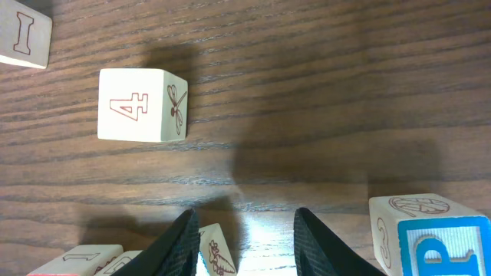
1. Compute the displacement from the fingertips to the block at pixel (142, 93) in the end-effector frame.
Move 0.042 metres left, 0.045 metres up and 0.029 metres forward.
2. How should I move — left/right, up/down — so the gripper aims at the cube at pixel (26, 26)?
Slide 0.115 metres left and 0.070 metres up.
3. How far is the cube at pixel (26, 26) in front of your fingers, counting only the direction they point?
Roughly 0.071 metres.
